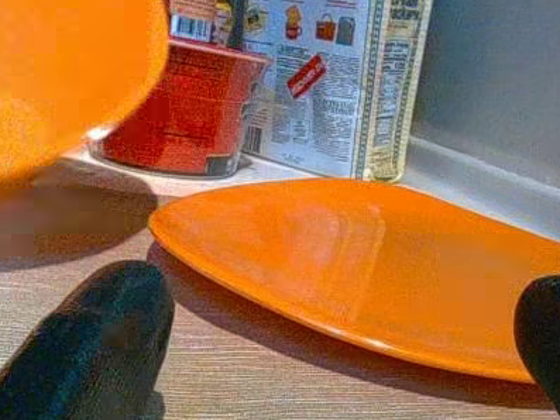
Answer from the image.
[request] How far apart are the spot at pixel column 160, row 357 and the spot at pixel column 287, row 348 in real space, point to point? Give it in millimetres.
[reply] Around 75 mm, point to point.
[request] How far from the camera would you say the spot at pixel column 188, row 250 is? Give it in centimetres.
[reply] Looks like 18 cm.
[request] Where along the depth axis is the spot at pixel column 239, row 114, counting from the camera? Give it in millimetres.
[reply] I'd estimate 385 mm.
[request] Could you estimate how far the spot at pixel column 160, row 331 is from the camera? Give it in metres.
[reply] Its depth is about 0.09 m.
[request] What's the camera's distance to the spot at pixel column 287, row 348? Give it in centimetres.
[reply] It's roughly 16 cm from the lens.
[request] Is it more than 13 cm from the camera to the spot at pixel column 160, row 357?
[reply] Nope
